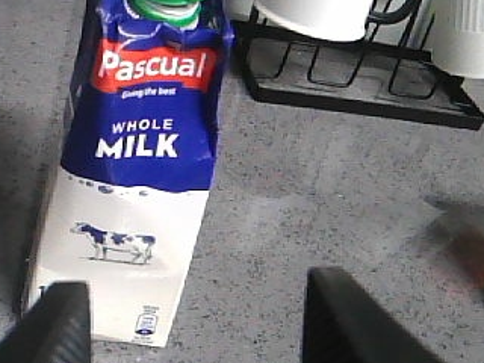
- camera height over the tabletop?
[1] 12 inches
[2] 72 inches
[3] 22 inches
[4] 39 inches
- 1
